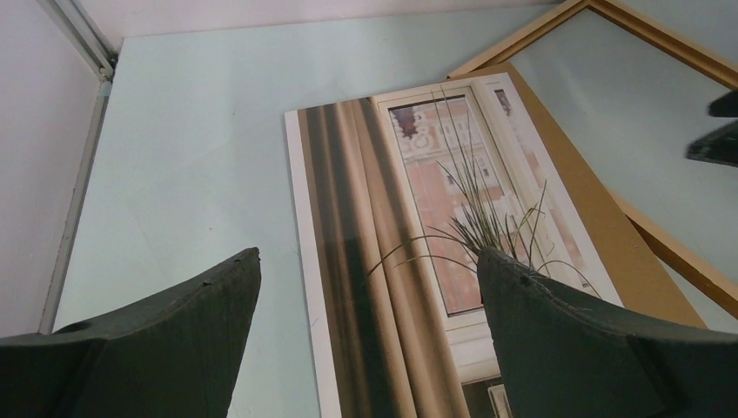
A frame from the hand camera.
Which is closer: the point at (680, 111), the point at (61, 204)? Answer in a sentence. The nearer to the camera, of the point at (680, 111) and the point at (61, 204), is the point at (61, 204).
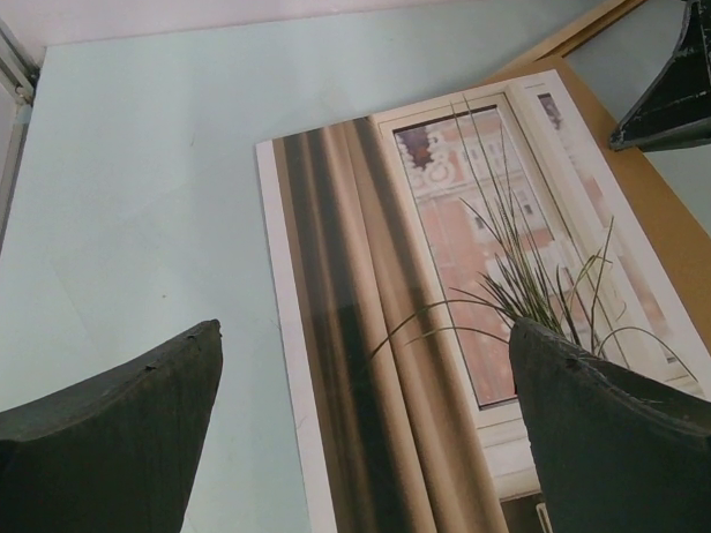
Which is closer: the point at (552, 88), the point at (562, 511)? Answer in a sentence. The nearer to the camera, of the point at (552, 88) and the point at (562, 511), is the point at (562, 511).
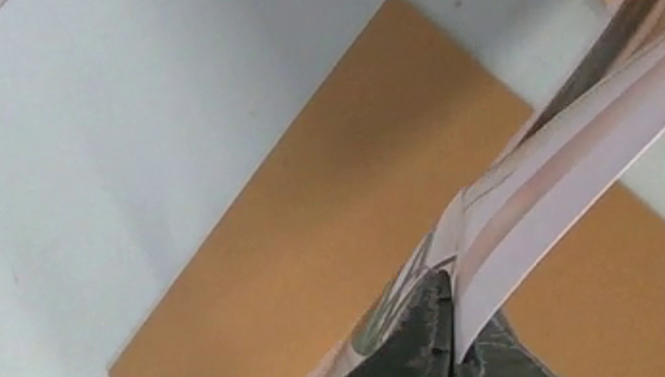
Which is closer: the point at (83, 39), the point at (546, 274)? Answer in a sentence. The nearer to the camera, of the point at (83, 39) and the point at (546, 274), is the point at (546, 274).
